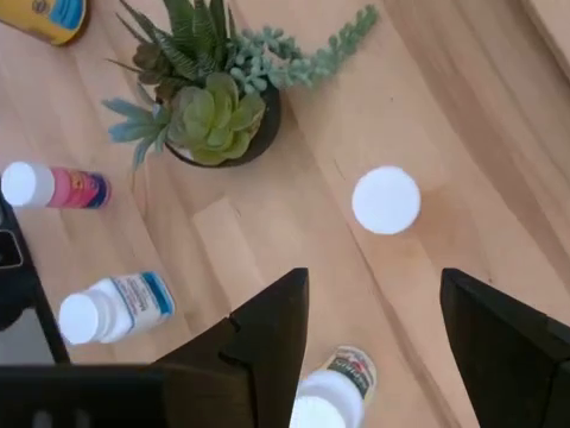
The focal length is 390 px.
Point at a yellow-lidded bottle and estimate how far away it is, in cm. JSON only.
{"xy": [49, 18], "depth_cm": 36.9}
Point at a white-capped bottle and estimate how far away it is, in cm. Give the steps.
Position in the image: (125, 304)
Endpoints: (103, 278), (124, 337)
Apparent size = sqrt((124 - 103)^2 + (337 - 278)^2) = 63 px
Real size ≈ 5.1 cm
Depth = focal length * real size / apparent size = 390 * 5.1 / 63 = 31.6 cm
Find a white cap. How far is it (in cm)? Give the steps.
Position in the image: (386, 197)
Endpoints: (352, 200), (419, 200)
Apparent size = 419 - 352 = 67 px
Real size ≈ 4.4 cm
Depth = focal length * real size / apparent size = 390 * 4.4 / 67 = 25.6 cm
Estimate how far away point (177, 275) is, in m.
0.372
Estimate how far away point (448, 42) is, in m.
0.310
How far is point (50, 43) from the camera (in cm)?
40.2
